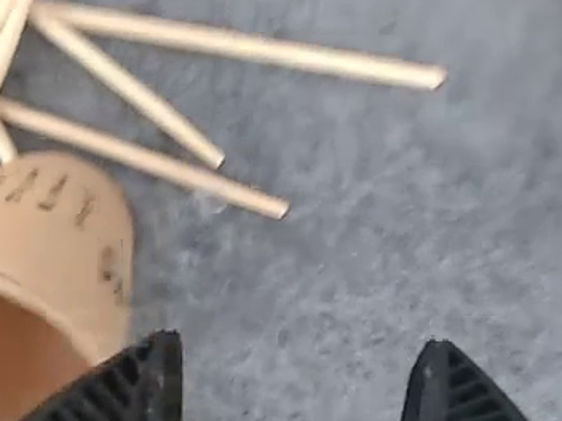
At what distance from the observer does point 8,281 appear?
0.136 m

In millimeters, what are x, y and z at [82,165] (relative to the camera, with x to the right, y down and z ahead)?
(-64, -15, 228)

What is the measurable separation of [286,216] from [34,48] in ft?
0.322

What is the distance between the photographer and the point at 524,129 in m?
0.255

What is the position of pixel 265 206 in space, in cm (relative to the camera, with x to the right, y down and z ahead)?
(-0.5, -0.1, 24.3)

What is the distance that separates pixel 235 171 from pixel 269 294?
4.5 cm

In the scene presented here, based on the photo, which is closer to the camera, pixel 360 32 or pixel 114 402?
pixel 114 402

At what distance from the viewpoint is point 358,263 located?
0.256 metres

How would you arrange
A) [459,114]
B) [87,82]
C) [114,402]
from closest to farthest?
[114,402] → [87,82] → [459,114]

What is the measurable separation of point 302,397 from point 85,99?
130 millimetres

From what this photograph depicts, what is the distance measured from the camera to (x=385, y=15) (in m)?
0.239

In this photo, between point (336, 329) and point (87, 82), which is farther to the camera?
point (336, 329)

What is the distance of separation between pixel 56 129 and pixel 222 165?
0.055 metres

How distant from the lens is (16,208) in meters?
0.173

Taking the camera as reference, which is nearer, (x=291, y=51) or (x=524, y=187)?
(x=291, y=51)

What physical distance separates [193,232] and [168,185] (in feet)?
0.059

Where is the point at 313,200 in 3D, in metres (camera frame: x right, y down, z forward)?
(0.011, -0.004, 0.248)

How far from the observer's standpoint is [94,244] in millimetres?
183

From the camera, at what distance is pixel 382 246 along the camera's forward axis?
25.6 centimetres

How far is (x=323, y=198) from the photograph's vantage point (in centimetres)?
24.9

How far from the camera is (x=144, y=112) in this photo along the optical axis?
0.767ft

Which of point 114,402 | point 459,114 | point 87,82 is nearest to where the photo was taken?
point 114,402

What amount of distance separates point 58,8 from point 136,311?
0.335 ft
